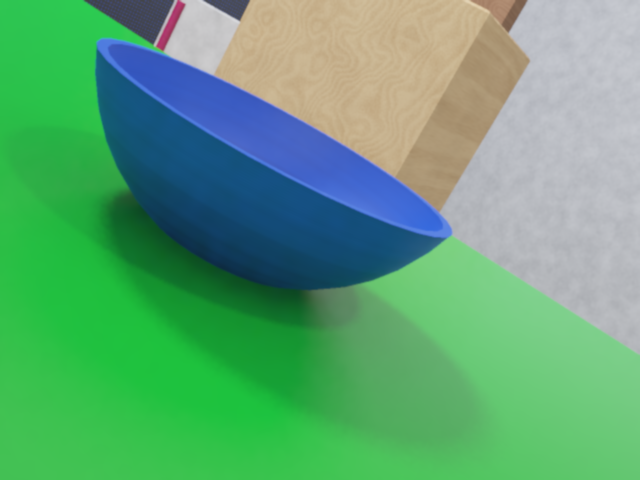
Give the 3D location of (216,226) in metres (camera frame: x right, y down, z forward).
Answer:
(-0.024, -0.003, 0.180)

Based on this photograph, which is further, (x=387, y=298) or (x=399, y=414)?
(x=387, y=298)

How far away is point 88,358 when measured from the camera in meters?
0.13

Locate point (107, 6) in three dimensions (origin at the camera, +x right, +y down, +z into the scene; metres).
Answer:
(-0.909, -0.998, 3.278)

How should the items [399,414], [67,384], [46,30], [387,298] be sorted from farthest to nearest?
1. [46,30]
2. [387,298]
3. [399,414]
4. [67,384]

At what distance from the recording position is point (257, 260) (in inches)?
7.38

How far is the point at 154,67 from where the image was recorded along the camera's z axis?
0.24m

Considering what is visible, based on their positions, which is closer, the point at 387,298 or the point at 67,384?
the point at 67,384

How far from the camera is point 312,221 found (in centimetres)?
17.3

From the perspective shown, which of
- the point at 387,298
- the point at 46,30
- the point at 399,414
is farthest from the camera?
the point at 46,30

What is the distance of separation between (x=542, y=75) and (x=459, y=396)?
12.155 feet

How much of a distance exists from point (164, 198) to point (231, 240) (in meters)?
0.02

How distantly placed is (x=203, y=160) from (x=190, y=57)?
7.267 ft

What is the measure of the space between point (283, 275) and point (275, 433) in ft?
0.19

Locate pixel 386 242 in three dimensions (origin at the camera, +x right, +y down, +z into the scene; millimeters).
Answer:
(16, 1, 184)

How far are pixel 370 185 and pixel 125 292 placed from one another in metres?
0.12

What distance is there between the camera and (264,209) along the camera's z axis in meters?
0.17

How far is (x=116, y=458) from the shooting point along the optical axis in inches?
4.35

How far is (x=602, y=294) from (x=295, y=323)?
3.33m

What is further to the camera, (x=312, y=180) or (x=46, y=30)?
(x=46, y=30)

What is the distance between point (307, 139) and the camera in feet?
0.89

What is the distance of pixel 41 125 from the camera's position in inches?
9.37

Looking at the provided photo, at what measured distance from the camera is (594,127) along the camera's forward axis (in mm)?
3448
